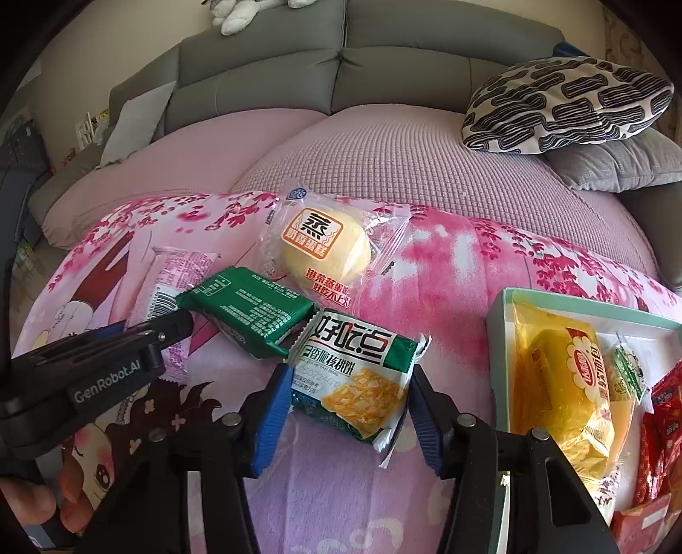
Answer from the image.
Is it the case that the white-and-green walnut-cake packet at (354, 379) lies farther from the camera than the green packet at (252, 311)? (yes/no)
No.
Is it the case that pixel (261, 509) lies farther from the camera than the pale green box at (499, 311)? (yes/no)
No.
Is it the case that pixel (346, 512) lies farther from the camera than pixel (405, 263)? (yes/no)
No.
